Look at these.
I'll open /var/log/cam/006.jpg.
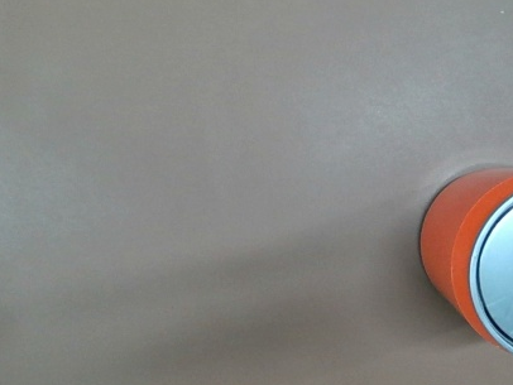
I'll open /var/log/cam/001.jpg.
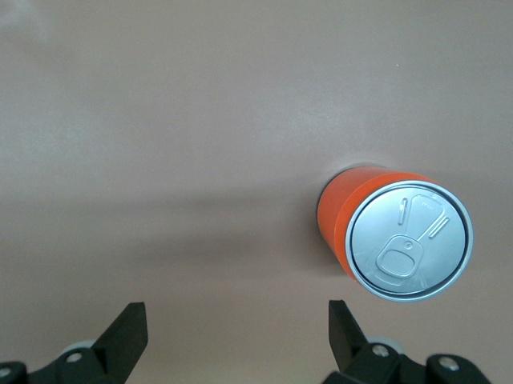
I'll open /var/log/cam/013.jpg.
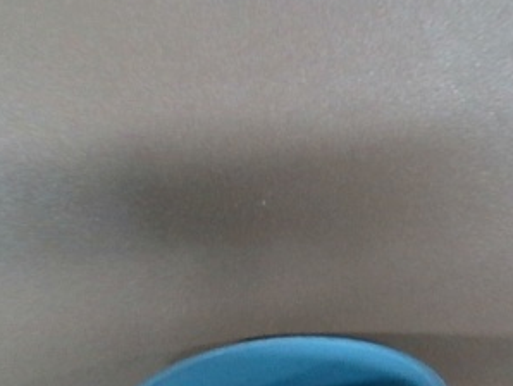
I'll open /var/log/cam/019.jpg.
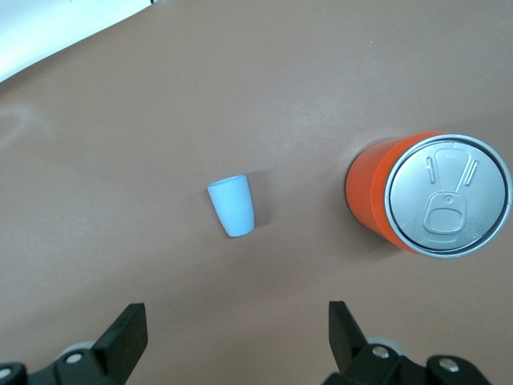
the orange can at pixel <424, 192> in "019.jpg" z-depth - 16.1 inches
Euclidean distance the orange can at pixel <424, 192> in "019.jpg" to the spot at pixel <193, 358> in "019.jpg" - 22.5 inches
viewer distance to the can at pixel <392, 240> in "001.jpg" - 15.9 inches
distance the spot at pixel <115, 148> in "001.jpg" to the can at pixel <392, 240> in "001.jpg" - 20.7 inches
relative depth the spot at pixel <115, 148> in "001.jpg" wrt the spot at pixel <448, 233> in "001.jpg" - 8.5 inches
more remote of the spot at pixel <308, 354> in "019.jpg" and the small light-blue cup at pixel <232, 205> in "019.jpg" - the spot at pixel <308, 354> in "019.jpg"
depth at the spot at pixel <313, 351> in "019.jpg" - 25.6 inches
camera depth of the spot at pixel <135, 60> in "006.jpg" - 25.5 inches
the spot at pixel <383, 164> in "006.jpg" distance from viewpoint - 23.6 inches
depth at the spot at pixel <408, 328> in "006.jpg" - 23.8 inches
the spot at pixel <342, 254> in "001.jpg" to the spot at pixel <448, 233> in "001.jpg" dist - 5.4 inches
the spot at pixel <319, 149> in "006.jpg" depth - 24.1 inches
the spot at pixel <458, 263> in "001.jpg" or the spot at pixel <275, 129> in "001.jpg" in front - the spot at pixel <458, 263> in "001.jpg"
